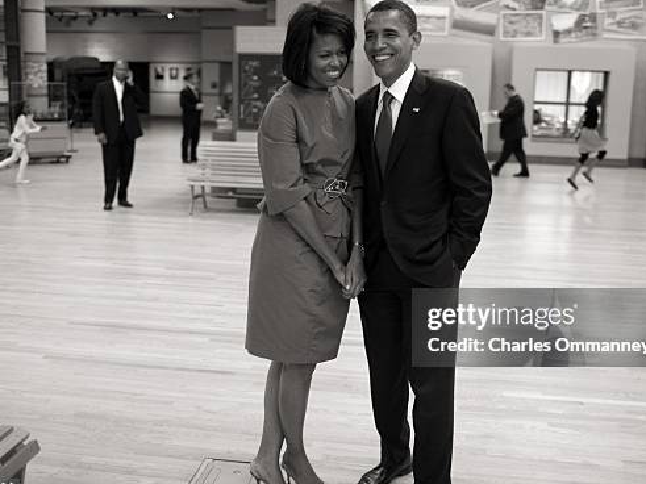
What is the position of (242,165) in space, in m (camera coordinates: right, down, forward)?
(-1.02, -0.98, 9.75)

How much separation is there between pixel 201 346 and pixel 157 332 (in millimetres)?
440

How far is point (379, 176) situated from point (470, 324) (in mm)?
654

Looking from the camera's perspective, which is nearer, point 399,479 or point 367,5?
point 399,479

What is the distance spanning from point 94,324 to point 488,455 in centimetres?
299

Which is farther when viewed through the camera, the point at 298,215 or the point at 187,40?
the point at 187,40

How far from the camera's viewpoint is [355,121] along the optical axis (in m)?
2.74

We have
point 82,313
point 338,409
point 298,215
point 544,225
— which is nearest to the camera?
point 298,215

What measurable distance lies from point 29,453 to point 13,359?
2069 millimetres

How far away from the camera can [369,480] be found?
9.98ft

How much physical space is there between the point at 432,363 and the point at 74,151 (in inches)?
653

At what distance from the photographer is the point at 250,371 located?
174 inches

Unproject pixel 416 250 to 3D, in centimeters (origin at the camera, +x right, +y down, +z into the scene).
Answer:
(32, 3, 264)

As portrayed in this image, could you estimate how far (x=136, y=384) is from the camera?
417cm

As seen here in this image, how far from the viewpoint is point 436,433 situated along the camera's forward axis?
9.08ft

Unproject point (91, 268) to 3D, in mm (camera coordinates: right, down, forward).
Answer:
(-2066, 241, 6852)

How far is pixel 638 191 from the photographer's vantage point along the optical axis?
42.7 feet

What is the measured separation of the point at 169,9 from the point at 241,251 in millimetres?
25835

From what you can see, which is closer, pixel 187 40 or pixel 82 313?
pixel 82 313

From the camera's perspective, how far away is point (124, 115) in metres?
9.70

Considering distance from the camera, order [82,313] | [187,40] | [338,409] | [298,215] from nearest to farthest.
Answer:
[298,215] → [338,409] → [82,313] → [187,40]

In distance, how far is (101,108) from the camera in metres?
9.62

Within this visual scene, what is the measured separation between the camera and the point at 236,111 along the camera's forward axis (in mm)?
12218
